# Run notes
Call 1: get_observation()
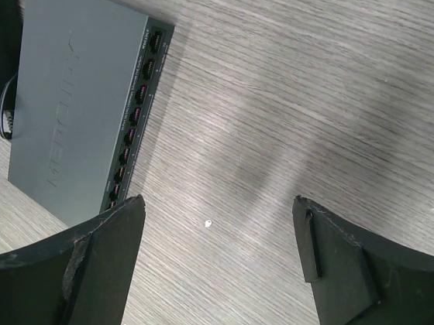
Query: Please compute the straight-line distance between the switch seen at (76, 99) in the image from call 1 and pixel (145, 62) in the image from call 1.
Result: ~57 mm
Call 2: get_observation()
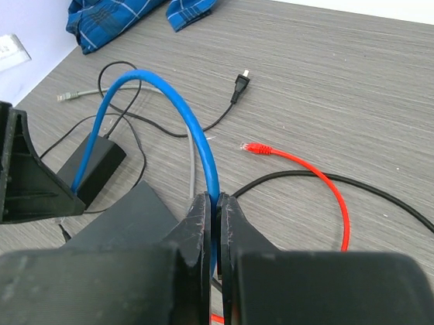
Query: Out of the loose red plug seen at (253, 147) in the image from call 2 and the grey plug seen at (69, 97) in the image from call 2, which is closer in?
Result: The loose red plug
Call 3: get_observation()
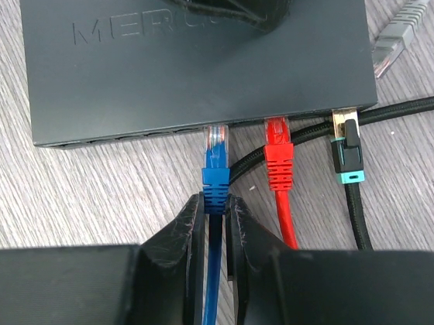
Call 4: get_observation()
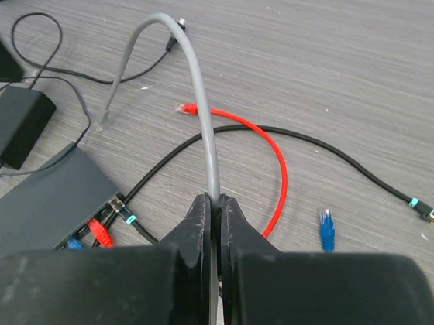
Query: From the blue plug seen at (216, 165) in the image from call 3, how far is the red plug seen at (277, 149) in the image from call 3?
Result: ~29 mm
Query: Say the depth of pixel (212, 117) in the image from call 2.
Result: ~472 mm
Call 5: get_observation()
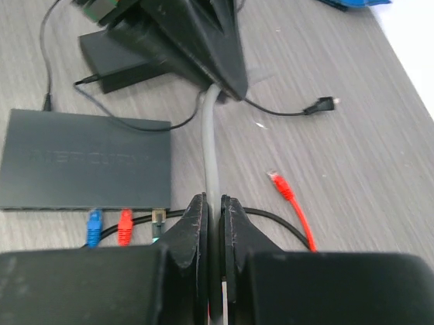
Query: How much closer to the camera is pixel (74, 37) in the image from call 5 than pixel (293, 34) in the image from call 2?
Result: 148 mm
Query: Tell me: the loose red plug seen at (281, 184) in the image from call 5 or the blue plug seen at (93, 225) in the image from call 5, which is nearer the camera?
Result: The blue plug
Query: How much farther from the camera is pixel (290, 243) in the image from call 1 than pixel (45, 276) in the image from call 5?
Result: 143 mm
